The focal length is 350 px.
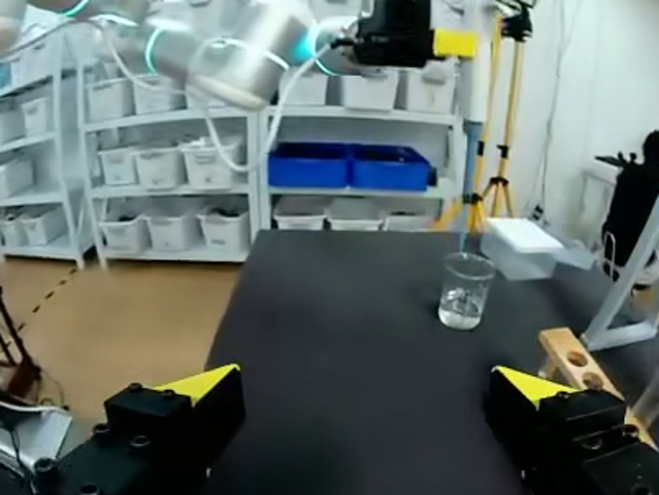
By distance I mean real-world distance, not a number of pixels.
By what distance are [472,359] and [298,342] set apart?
205mm

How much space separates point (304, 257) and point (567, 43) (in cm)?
272.1

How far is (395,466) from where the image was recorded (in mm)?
246

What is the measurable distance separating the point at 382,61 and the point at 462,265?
272 mm

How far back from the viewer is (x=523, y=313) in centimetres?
43.9

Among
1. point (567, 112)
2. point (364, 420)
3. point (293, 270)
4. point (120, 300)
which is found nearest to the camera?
point (364, 420)

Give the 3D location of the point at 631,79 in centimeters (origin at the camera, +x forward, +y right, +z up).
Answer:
(188.1, 258.0, 150.5)

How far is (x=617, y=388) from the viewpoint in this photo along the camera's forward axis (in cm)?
28.0

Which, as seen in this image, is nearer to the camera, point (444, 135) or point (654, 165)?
point (654, 165)

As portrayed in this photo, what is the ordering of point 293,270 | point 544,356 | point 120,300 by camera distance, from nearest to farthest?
1. point 544,356
2. point 293,270
3. point 120,300

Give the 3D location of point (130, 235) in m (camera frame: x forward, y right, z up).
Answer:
(1.907, -1.244, 0.072)

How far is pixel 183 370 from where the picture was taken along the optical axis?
131.9 centimetres

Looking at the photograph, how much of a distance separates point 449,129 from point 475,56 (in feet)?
6.81

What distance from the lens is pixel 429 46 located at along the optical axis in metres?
0.29

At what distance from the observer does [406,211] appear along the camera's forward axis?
229.1cm

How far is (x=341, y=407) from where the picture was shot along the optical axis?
0.31 metres

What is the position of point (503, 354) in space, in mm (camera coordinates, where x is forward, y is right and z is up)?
(365, 207, -130)

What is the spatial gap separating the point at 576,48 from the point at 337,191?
2.22m

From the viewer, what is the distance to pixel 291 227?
1.97 metres

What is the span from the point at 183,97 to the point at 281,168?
74.9 centimetres

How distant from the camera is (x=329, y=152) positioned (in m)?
2.17

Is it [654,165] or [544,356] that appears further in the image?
[654,165]

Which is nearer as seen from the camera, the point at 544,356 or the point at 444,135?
the point at 544,356
